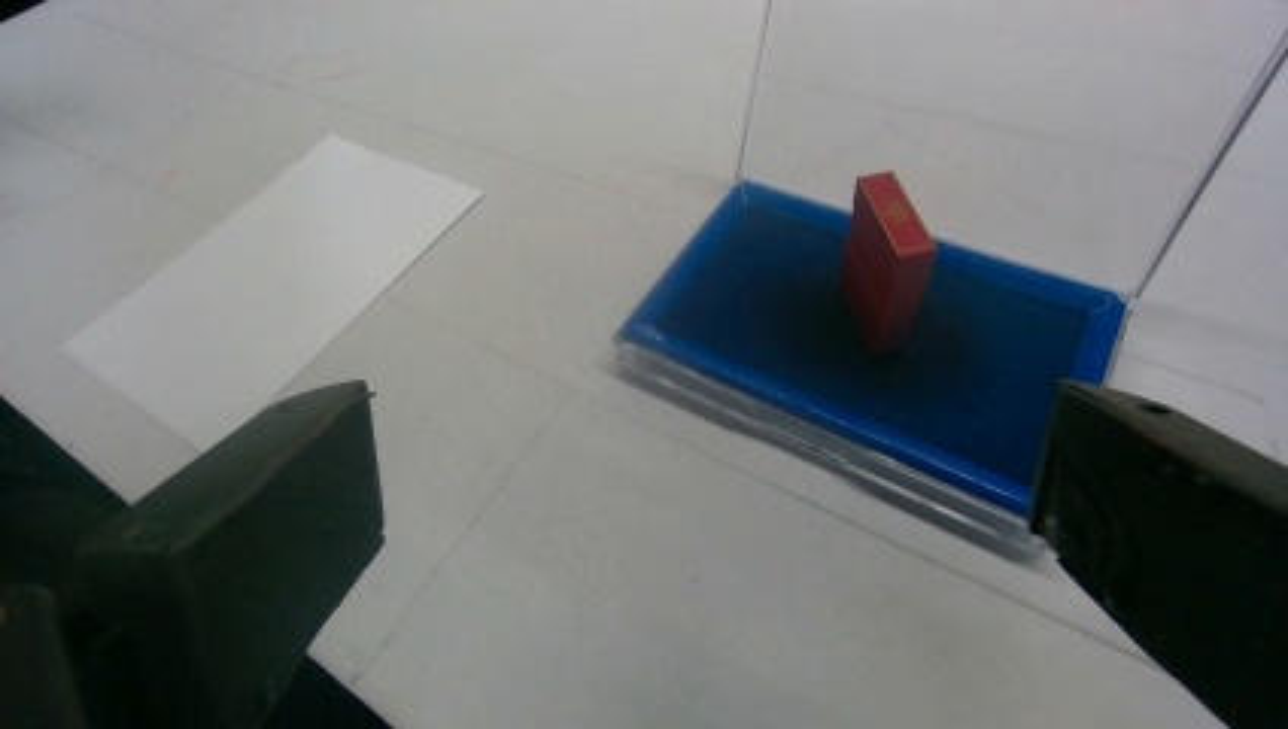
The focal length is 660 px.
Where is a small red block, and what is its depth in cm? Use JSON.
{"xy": [891, 244], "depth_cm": 17.1}
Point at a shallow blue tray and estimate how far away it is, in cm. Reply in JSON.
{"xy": [739, 320], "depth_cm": 21.4}
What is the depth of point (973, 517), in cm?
18.0
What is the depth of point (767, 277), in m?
0.223
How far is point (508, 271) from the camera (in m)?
0.261
